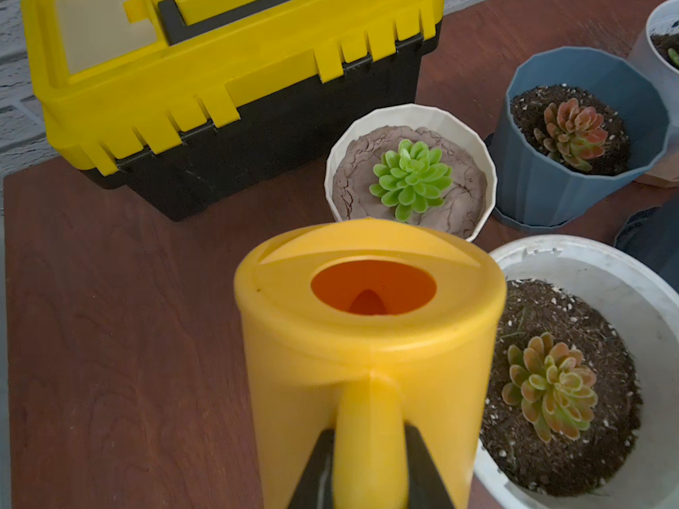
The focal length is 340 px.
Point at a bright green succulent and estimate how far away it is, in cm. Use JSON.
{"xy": [414, 177], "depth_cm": 28.2}
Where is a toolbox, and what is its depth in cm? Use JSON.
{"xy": [214, 48], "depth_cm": 27.1}
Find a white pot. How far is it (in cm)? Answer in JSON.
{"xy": [657, 500], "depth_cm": 18.8}
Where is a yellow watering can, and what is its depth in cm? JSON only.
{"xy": [376, 397], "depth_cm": 6.8}
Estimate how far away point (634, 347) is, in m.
0.249
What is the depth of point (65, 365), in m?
0.354
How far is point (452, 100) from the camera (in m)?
0.470
